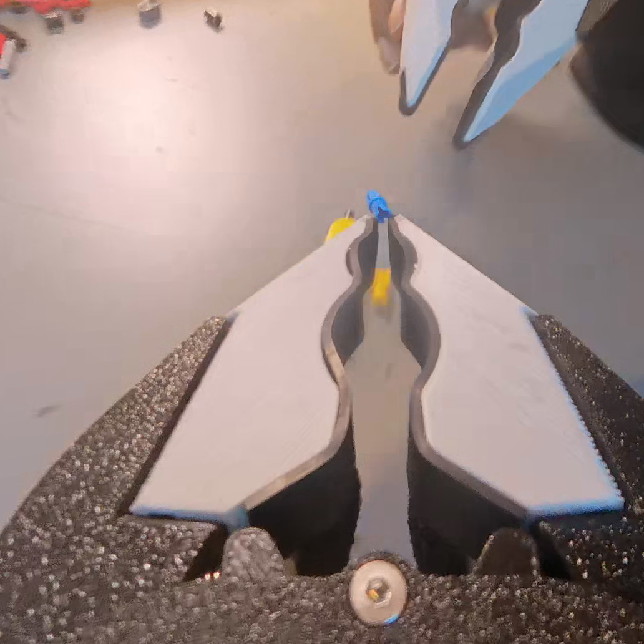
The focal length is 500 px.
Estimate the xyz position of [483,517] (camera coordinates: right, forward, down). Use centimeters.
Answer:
(2.3, 6.8, 2.6)

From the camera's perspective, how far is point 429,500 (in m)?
0.08

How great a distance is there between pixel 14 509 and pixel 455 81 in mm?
319

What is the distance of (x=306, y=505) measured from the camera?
0.07 m

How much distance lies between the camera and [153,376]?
90 millimetres

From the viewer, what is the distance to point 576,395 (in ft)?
0.25

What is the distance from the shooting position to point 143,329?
0.655 feet

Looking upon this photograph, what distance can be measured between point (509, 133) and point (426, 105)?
56mm

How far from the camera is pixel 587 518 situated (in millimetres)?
62

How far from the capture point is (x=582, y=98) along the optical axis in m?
0.34

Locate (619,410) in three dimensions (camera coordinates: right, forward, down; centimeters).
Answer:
(4.7, 7.3, 1.4)

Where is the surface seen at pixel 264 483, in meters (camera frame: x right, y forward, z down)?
(-0.007, 0.071, 0.021)

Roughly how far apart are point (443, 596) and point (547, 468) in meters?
0.02

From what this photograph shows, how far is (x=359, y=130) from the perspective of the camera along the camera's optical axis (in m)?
0.28

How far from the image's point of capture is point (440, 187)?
262mm
